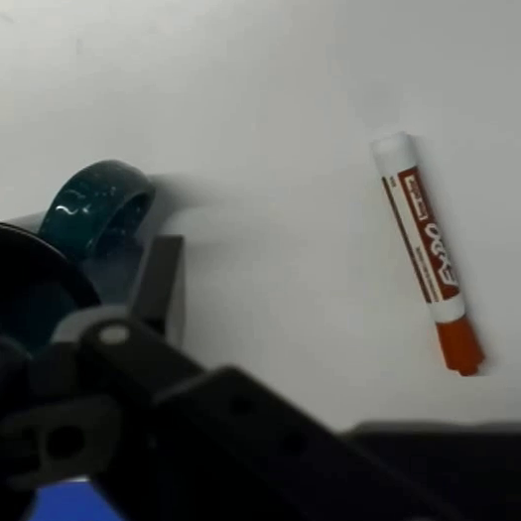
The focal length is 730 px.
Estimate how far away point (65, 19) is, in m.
0.38
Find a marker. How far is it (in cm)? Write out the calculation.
Location: (392, 150)
Edges: (388, 137), (470, 374)
Apparent size = √((470 − 388)² + (374 − 137)²) = 251 px
Actual size ≈ 12.0 cm
Distance from the camera = focal length × actual size ÷ apparent size = 730 × 12.0 ÷ 251 = 34.9 cm
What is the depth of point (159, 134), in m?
0.37
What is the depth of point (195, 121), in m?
0.37
